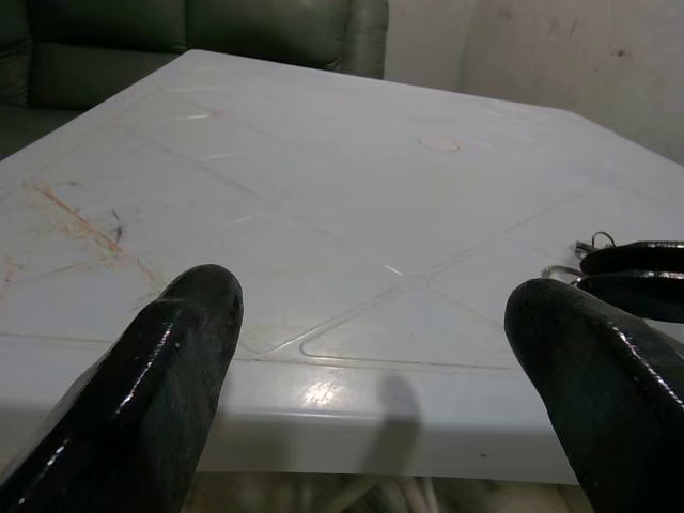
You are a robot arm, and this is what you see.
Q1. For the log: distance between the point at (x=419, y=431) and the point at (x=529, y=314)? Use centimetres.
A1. approximately 12.2 cm

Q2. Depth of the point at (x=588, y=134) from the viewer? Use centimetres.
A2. approximately 76.1 cm

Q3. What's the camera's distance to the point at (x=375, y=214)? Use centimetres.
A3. approximately 34.3 cm

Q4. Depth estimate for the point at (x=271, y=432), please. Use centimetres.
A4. approximately 18.7 cm

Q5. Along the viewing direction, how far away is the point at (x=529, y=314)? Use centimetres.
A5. approximately 9.3 cm

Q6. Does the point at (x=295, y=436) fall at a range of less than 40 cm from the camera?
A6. yes

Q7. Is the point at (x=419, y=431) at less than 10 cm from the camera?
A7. no

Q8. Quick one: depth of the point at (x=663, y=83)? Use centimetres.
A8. approximately 82.6 cm

